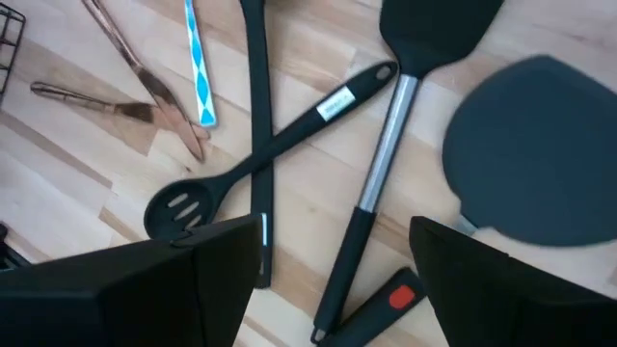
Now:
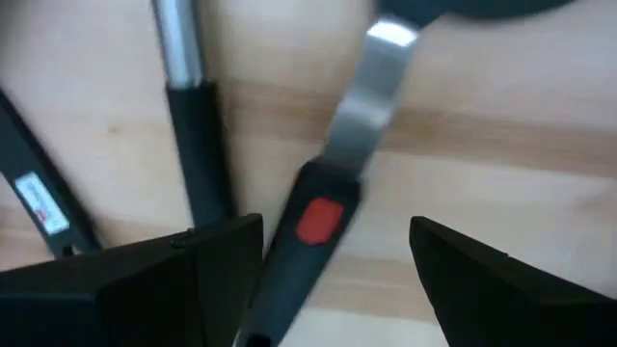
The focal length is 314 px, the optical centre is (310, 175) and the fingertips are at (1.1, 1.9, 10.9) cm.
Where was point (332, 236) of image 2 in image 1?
[404, 308]
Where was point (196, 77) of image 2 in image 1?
[370, 207]
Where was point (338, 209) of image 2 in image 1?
[412, 294]
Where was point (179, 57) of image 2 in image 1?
[368, 196]
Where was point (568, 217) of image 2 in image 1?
out of view
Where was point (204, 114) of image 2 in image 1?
[366, 224]
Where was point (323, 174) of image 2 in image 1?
[410, 274]
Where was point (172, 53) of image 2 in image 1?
[366, 193]
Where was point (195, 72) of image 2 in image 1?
[371, 204]
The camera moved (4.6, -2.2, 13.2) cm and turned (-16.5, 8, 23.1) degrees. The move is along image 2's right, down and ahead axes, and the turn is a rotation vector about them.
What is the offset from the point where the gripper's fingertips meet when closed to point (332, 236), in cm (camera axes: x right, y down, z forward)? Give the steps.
In image 1: (404, 308)
Lens distortion: small
Corrected for the turn = (404, 308) rotated by (16.5, -8, -23.1) degrees = (378, 176)
Parallax in y = 176 − 236 = -60 px
Pixels from centre = 176 − 175 = 1 px
Depth = (focal length × move down − pixels from centre × move ahead) ÷ parallax = (314 × (-2.2) − 1 × 13.2) ÷ (-60) = (-690.8 − 13.2) ÷ (-60) = -704 ÷ (-60) = 11.7 cm
Right of the camera = (x − centre x) × depth ÷ focal length = (332 − 310) × 11.7 ÷ 314 = 0.8 cm
Down from the camera = (y − centre y) × depth ÷ focal length = (236 − 175) × 11.7 ÷ 314 = 2.3 cm
From the fingertips = (right, down, depth) − fingertips = (0.8, 2.3, 11.7) − (1.1, 1.9, 10.9) = (-0.3, 0.4, 0.8) cm
Between the fingers? maybe
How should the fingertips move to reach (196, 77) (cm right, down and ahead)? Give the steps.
In image 1: (370, 207)
Lens distortion: small
Corrected for the turn = (370, 207) rotated by (16.5, -8, -23.1) degrees = (317, 101)
Parallax in x = 317 − 196 = 121 px
Pixels from centre = 317 − 310 = 7 px
Depth = (focal length × move right − pixels from centre × move ahead) ÷ parallax = (314 × 4.6 − 7 × 13.2) ÷ 121 = (1444.4 − 92.4) ÷ 121 = 1352 ÷ 121 = 11.2 cm
Right of the camera = (x − centre x) × depth ÷ focal length = (196 − 310) × 11.2 ÷ 314 = -4.1 cm
Down from the camera = (y − centre y) × depth ÷ focal length = (77 − 175) × 11.2 ÷ 314 = -3.5 cm
From the fingertips = (right, down, depth) − fingertips = (-4.1, -3.5, 11.2) − (1.1, 1.9, 10.9) = (-5.2, -5.4, 0.3) cm
Between the fingers? no
